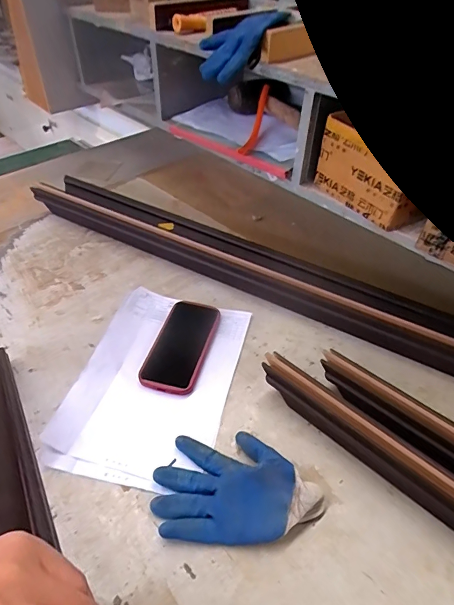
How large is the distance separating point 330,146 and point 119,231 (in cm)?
44.5

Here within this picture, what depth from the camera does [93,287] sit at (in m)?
0.703

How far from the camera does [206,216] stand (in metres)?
0.896

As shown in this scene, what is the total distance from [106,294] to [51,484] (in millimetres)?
330

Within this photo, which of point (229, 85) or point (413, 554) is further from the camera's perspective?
point (229, 85)

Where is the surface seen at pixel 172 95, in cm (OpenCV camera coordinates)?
(-12.0, -46.0, 85.4)

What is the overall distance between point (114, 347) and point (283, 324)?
0.274 m

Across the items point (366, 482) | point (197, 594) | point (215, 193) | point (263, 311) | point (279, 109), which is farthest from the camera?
point (215, 193)

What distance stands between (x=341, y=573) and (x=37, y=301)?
60.0 centimetres

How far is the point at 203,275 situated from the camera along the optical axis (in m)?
0.740

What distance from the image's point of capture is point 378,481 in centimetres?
46.3

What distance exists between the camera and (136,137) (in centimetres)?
125.4

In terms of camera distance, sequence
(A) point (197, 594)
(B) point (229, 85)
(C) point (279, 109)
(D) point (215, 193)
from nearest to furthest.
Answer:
1. (A) point (197, 594)
2. (C) point (279, 109)
3. (B) point (229, 85)
4. (D) point (215, 193)

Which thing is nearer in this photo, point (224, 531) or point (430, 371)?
point (224, 531)

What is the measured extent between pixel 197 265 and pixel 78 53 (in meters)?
0.664

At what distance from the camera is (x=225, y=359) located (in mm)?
584

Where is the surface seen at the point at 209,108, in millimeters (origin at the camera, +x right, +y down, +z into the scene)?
(-40, -445, 879)

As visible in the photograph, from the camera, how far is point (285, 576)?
394 mm

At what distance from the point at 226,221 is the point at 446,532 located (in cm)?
66.9

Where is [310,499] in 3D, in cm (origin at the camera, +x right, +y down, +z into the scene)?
(9.0, 21.4, 41.6)

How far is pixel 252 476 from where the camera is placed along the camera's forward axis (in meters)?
0.433

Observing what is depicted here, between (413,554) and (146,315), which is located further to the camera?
(146,315)

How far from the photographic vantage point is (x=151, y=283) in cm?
70.1
